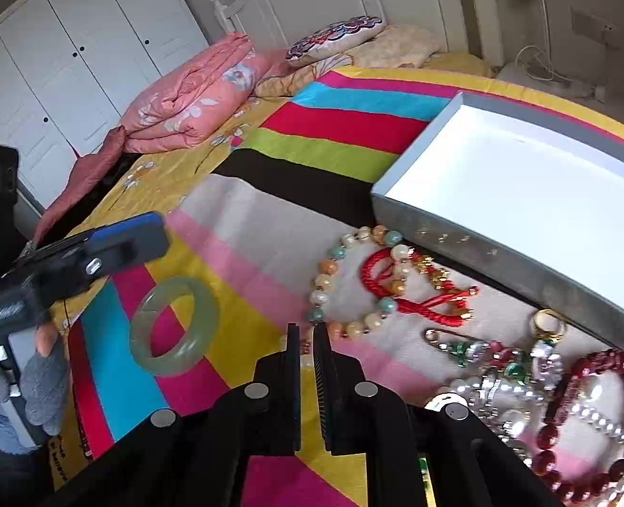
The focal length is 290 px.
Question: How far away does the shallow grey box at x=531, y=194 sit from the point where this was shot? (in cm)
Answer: 16.5

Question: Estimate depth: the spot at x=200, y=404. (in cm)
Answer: 15.3

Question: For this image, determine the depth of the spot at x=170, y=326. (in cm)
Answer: 20.1

